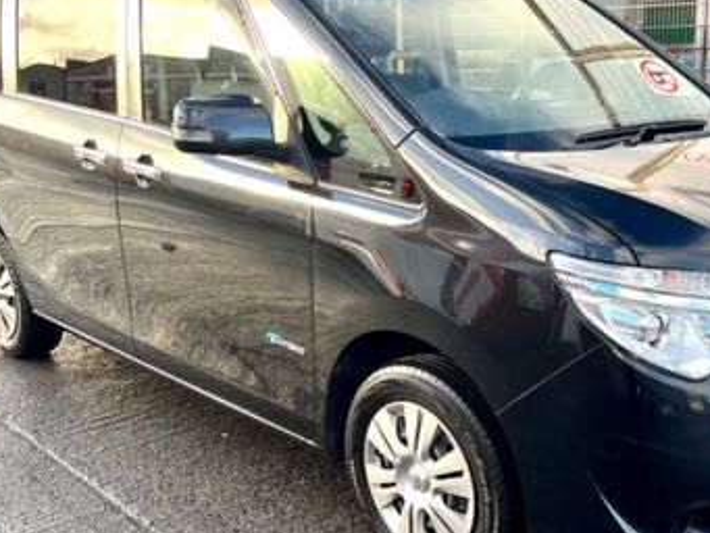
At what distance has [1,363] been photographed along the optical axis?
17.5 ft

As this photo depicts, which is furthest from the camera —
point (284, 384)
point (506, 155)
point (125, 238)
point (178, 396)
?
point (178, 396)

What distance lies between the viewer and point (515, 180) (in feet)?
8.60

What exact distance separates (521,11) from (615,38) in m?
0.44

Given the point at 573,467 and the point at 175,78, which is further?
the point at 175,78

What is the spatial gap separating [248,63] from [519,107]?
90 centimetres

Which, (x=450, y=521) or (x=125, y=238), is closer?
(x=450, y=521)

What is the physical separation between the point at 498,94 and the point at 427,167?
0.57 m

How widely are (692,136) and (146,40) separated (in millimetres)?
2014

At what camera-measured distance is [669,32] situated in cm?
611

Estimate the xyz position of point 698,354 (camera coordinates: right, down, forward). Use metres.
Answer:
(0.82, 0.21, 2.28)

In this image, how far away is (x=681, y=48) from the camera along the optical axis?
19.9 ft

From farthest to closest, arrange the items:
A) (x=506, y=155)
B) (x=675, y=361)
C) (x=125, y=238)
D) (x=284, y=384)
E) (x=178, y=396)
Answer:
(x=178, y=396), (x=125, y=238), (x=284, y=384), (x=506, y=155), (x=675, y=361)

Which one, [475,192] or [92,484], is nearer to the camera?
[475,192]

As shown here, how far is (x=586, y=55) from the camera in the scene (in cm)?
359

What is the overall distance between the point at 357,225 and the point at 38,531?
62.2 inches

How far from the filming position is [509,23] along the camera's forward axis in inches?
141

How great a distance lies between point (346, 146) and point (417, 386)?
759mm

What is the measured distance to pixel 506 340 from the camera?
2503 millimetres

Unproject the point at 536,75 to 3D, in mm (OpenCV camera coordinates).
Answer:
(620, -650, 3343)

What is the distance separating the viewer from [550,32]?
364 centimetres

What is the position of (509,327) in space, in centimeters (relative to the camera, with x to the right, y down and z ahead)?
(40, 16, 250)

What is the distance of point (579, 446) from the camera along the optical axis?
7.83 ft
